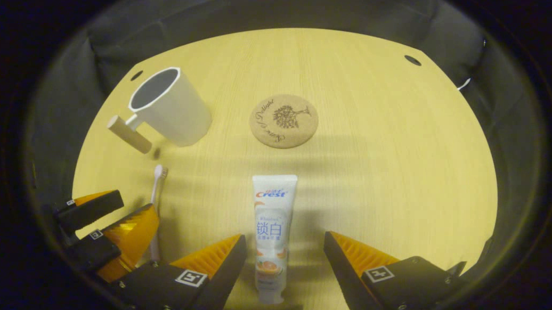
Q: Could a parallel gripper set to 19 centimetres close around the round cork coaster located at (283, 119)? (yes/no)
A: yes
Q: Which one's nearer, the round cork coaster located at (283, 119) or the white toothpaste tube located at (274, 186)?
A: the white toothpaste tube
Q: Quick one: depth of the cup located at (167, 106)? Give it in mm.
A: 143 millimetres
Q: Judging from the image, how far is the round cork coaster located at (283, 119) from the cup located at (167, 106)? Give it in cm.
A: 15 centimetres
